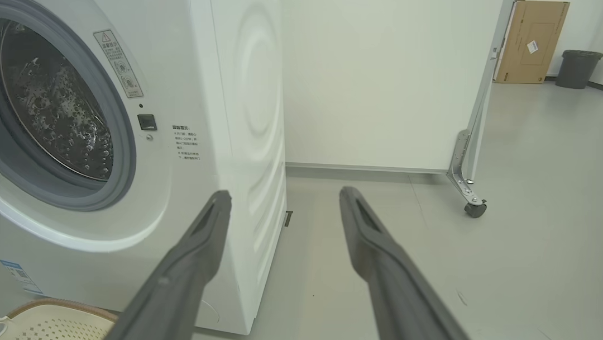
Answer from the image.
How far is pixel (249, 331) beyond pixel (199, 122) as seen from the camera? [mm] A rough figure will do.
=> 233 mm
At what distance from the camera does pixel (293, 109) appear? [mm] A rough figure will do.
=> 968 mm
pixel (5, 130) further from lens than pixel (557, 209)
(yes/no)
=> No
Tell me the distance from the viewpoint to pixel (245, 97). [mm] A rough figure will do.
=> 425 mm
Please tell me the depth of pixel (116, 193) as seen from the camera. [mm] A rough figure will do.
=> 418 mm
what is distance between pixel (116, 193) and pixel (245, 97)
[mm] A rough figure will do.
=> 251 mm
How far is it from pixel (293, 109) over to pixel (557, 209)? [mm] A rough figure will do.
=> 936 mm
